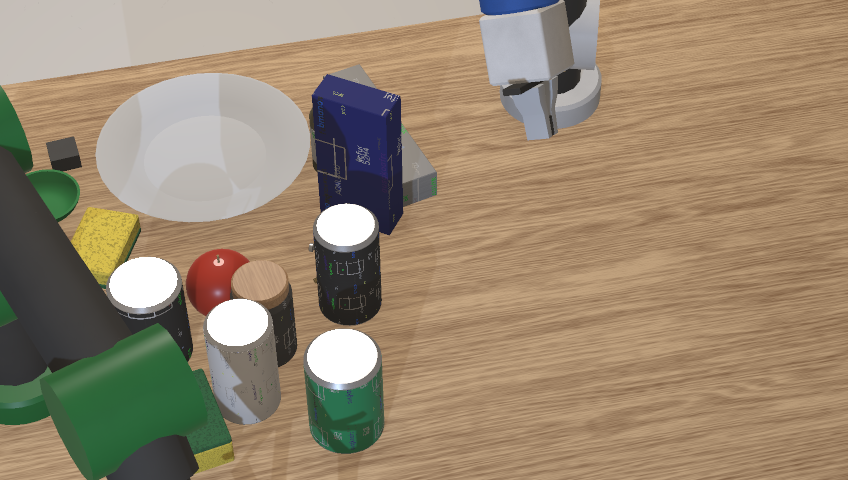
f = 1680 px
What's the camera depth reading for the surface at (x=186, y=192)?
Answer: 1.87 m
Would you say the can seen at (x=344, y=390) is behind the block seen at (x=64, y=154), depth-wise, from the camera's view?
Answer: Nope
Where along the depth axis is the plate seen at (x=202, y=147), counting from the camera?
Answer: 1.92 m
Estimate how far from the lens the surface at (x=144, y=285) is.
Answer: 1.64 m
In this picture, how far from the camera is the surface at (x=274, y=206)?
Answer: 1.86 m
How far away does the surface at (x=710, y=20) sit from the point where this was shot?
Answer: 2.07 m
Judging from the image, how far is the block seen at (x=64, y=154) from the plate seen at (x=202, y=147)?
Answer: 0.15 m
